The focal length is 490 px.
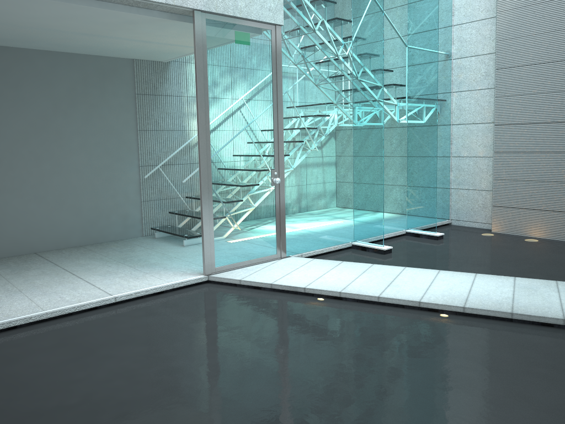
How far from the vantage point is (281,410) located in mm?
2018

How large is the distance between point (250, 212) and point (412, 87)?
2.55 metres

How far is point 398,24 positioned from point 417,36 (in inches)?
9.8

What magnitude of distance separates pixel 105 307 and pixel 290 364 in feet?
5.13

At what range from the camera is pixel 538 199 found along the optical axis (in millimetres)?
5299

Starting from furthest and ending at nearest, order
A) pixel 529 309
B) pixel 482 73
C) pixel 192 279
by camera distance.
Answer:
pixel 482 73 > pixel 192 279 > pixel 529 309

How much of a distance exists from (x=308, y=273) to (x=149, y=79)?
3.07 meters

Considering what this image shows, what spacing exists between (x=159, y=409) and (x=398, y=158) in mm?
4104

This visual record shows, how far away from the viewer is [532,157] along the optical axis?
529cm

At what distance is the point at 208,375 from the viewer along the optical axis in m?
2.34

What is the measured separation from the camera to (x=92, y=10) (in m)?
3.46

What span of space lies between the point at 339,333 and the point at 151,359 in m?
1.04

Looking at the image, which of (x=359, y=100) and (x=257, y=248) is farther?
(x=359, y=100)

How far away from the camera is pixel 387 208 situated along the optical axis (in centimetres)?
541

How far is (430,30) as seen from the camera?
5.24 m

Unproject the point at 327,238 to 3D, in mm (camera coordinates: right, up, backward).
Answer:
(442, -424, -4805)

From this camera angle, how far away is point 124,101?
5.40m

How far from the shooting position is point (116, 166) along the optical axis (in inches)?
212

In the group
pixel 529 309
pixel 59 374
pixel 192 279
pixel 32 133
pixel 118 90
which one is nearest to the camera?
pixel 59 374

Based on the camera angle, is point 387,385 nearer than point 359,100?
Yes

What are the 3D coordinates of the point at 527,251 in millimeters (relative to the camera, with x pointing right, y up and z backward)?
(2363, -545, -4723)

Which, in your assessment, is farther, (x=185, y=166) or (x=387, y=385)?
(x=185, y=166)

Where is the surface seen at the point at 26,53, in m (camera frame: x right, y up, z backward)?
(-2.47, 1.37, -4.73)
